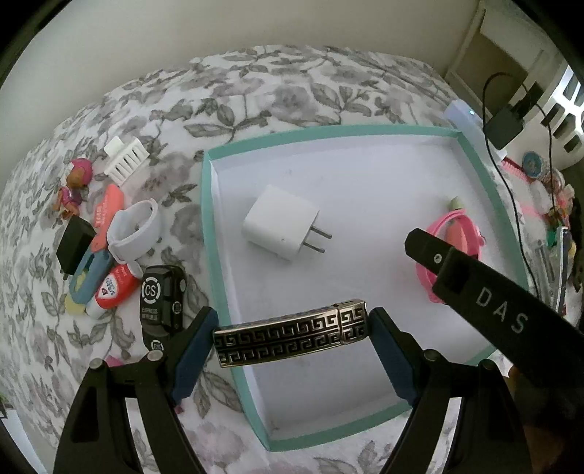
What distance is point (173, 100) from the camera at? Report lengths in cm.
The camera is 22.7 cm from point (173, 100).
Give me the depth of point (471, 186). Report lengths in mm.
Depth: 196 mm.
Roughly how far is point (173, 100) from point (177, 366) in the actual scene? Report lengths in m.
Close to 0.321 m.
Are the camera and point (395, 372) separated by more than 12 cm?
no
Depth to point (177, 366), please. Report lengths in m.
Roughly 0.066 m.
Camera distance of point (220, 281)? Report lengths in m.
The depth is 0.143 m.
